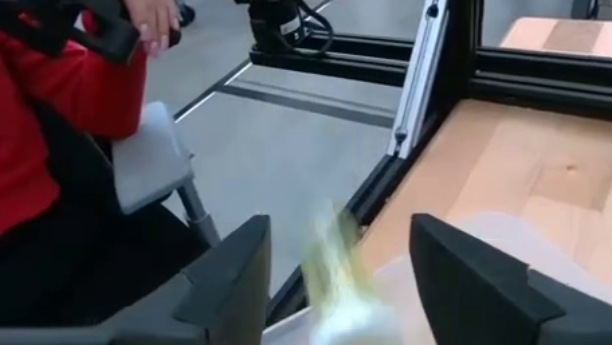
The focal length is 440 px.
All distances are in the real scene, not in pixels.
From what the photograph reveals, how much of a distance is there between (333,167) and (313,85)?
67.5cm

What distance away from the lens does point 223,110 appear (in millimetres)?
2198

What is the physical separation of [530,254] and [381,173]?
0.552ft

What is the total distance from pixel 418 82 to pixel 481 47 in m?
0.111

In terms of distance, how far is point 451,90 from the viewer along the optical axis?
421mm

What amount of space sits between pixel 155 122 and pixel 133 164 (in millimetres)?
95

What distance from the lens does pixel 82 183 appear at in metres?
0.586

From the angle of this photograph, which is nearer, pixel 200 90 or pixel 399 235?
pixel 399 235

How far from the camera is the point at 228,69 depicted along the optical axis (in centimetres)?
255.3

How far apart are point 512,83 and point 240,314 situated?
1.327 ft

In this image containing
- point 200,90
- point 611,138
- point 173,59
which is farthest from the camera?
point 173,59

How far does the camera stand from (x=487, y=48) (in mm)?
445

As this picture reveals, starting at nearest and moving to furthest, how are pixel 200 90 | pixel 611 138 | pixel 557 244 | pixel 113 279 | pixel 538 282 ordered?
pixel 538 282 < pixel 557 244 < pixel 611 138 < pixel 113 279 < pixel 200 90

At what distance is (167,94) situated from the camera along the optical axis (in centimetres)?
248.3

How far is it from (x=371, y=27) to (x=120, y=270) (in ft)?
7.233

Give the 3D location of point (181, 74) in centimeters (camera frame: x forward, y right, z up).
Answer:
(264.2, -76.2, 60.3)

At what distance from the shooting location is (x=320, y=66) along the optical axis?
53.0 centimetres

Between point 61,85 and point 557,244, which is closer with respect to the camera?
point 557,244

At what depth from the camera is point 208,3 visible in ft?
11.620

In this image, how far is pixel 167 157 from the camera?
57.3cm

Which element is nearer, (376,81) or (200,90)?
(376,81)

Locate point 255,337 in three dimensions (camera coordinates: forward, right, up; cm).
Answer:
(8.7, -1.0, -3.3)

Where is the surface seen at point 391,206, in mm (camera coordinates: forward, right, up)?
(348, 68, -27)
